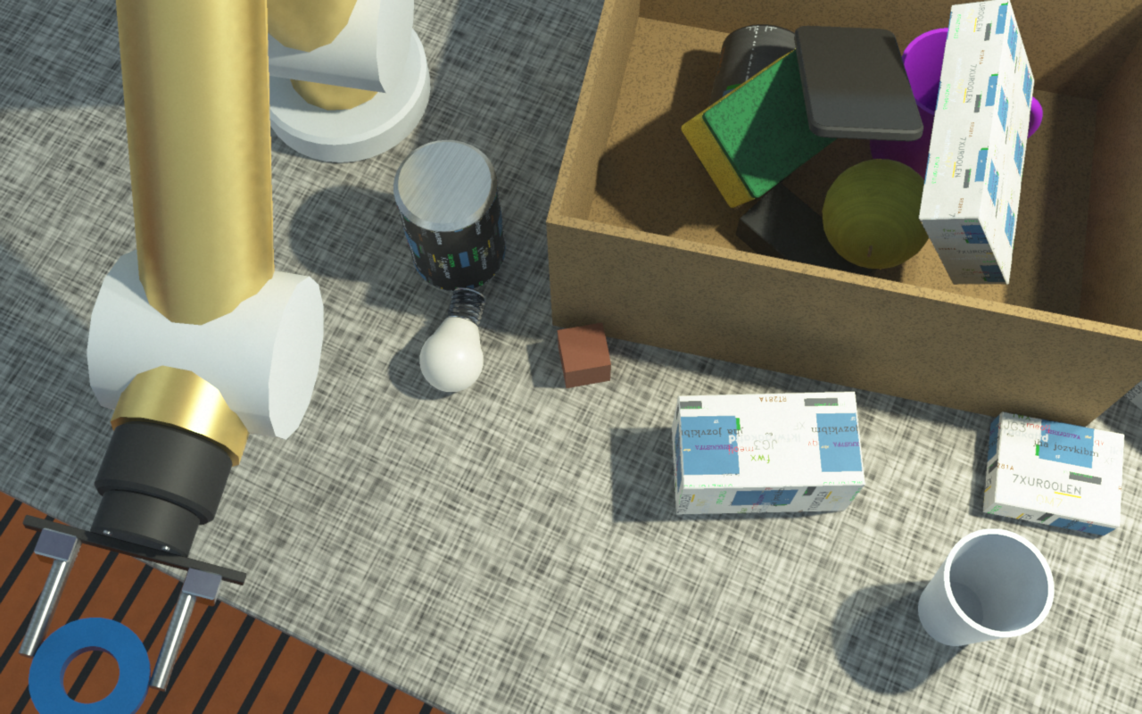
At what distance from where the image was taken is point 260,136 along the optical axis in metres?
0.725

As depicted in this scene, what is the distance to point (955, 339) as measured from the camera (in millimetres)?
819

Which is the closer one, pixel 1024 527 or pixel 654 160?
pixel 1024 527

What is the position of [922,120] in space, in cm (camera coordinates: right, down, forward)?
(25.9, -17.4, 90.9)

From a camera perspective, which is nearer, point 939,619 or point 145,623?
point 939,619

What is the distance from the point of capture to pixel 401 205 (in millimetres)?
872

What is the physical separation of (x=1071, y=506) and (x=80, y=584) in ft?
4.712

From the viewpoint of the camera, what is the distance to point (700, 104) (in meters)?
1.023

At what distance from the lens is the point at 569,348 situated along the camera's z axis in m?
0.911

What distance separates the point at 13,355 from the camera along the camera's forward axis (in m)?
0.950

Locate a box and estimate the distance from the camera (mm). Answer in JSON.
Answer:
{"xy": [978, 145], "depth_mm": 780}

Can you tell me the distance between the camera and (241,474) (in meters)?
0.913

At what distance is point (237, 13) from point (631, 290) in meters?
0.324

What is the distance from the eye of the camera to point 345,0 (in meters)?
0.859

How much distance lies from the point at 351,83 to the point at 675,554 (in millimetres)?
423

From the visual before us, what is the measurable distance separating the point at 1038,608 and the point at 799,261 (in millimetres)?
306

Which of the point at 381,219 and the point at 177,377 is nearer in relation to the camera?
the point at 177,377

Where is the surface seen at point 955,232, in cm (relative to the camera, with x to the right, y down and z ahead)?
(24.4, -7.9, 78.4)
